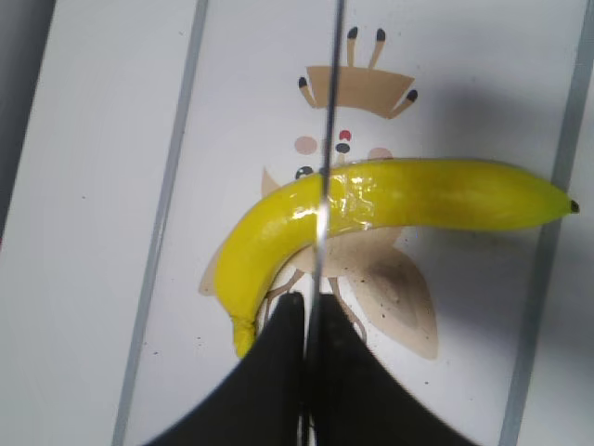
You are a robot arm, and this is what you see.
Prompt: what is distance of the spot at pixel x=299, y=376 to the camera
A. 95 mm
B. 42 mm
C. 63 mm
Response: A

Prompt: Which sits in front relative to the camera, the spot at pixel x=117, y=229 or the spot at pixel x=543, y=199?
A. the spot at pixel x=117, y=229
B. the spot at pixel x=543, y=199
Response: B

Prompt: Which one is more distant from the lens: the spot at pixel x=103, y=87 or the spot at pixel x=317, y=177?
A. the spot at pixel x=317, y=177
B. the spot at pixel x=103, y=87
Response: B

Prompt: Compute the norm of the vector from the spot at pixel x=299, y=376 to the spot at pixel x=337, y=416.
A. 8 mm
B. 15 mm
C. 27 mm
Response: C

Prompt: i need the depth for the spot at pixel x=337, y=416
A. 68 mm
B. 101 mm
Response: A

